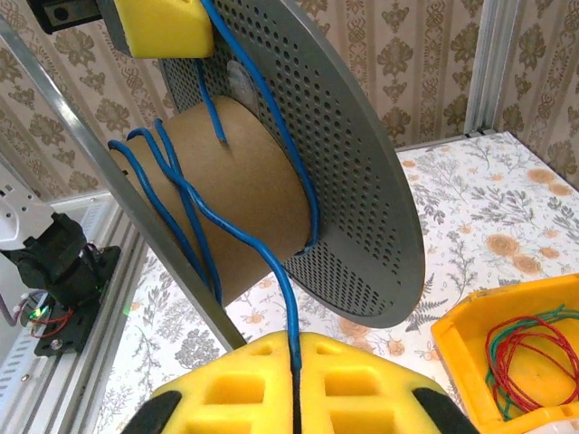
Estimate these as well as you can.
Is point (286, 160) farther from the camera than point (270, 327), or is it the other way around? Point (270, 327).
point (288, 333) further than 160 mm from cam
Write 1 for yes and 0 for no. 0
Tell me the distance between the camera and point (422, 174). ~635 mm.
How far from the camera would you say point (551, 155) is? ~585 mm.
